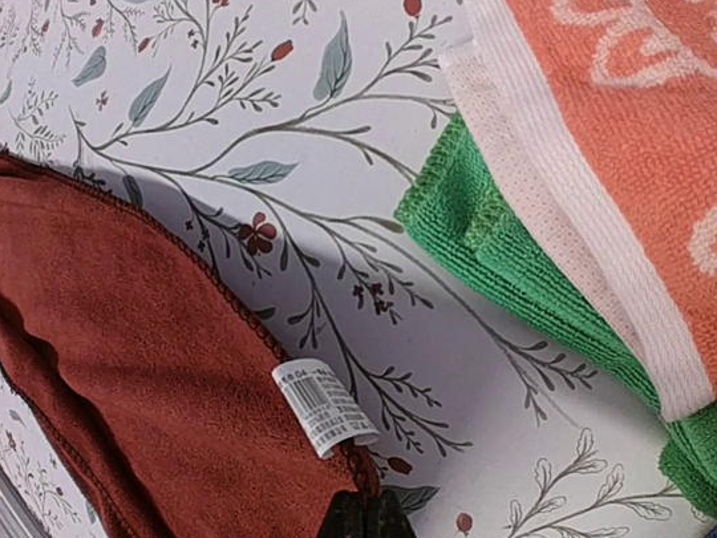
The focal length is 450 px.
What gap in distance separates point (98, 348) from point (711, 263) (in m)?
0.236

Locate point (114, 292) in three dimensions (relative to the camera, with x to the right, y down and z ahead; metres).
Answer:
(-0.113, 0.011, 0.189)

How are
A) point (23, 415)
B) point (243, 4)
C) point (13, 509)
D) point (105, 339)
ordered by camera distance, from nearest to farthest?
point (243, 4) < point (105, 339) < point (23, 415) < point (13, 509)

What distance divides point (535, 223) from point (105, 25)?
0.234m

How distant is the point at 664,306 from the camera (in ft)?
0.255

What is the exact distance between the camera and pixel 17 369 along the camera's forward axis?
0.710ft

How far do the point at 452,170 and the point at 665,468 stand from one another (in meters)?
0.102

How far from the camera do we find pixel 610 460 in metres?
0.115

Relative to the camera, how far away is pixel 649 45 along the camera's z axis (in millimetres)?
78

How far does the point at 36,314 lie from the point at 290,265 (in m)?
0.185

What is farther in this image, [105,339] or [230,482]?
[105,339]

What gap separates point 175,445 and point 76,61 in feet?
0.705

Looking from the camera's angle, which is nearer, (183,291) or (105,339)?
(183,291)

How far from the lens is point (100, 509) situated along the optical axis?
0.213 m

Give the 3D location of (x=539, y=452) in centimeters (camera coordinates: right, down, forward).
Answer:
(5.6, 5.6, 12.4)

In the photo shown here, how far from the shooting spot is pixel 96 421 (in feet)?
0.682

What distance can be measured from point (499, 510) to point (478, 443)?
26mm

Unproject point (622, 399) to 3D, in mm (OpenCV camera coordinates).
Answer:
(77, 38, 113)

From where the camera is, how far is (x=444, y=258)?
0.119 meters

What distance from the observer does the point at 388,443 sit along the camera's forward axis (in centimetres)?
14.4

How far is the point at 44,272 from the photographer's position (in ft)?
0.711

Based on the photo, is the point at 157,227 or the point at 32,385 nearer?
the point at 157,227

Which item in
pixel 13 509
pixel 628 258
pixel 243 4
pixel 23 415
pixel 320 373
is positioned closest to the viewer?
pixel 628 258
